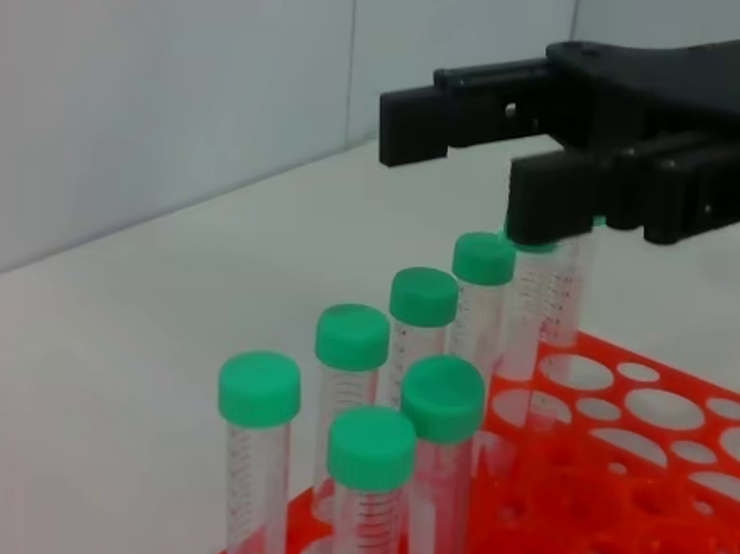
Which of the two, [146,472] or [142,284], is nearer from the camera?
[146,472]

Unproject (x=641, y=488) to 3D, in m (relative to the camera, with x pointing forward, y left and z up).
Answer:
(0.343, -0.090, -0.070)

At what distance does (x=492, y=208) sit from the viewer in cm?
68.9

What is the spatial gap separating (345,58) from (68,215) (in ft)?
0.823

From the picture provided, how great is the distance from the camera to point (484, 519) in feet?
1.061

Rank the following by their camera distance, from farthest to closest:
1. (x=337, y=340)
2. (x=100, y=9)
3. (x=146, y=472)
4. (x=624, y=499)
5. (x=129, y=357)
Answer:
(x=100, y=9), (x=129, y=357), (x=146, y=472), (x=624, y=499), (x=337, y=340)

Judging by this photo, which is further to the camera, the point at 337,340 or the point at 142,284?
the point at 142,284

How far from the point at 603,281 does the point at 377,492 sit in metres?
0.387

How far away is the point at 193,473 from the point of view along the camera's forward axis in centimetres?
41.4

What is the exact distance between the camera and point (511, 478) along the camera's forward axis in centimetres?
34.2

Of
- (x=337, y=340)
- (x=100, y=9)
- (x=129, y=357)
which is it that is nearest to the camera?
(x=337, y=340)

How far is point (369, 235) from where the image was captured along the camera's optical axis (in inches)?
24.92

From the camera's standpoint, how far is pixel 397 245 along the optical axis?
0.624 meters

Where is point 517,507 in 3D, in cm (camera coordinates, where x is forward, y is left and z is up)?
(33.4, -4.8, -7.4)

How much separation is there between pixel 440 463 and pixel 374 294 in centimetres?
30.7

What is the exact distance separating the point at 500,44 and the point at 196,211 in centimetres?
39.4

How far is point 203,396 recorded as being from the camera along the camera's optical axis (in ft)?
1.519

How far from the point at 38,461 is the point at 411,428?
22.2 centimetres

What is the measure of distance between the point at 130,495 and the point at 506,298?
0.532ft

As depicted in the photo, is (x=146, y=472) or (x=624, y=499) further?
(x=146, y=472)

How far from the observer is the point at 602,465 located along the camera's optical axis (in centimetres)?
35.1

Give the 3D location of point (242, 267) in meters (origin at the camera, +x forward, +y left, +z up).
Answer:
(0.579, 0.072, 0.005)

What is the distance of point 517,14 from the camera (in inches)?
36.52
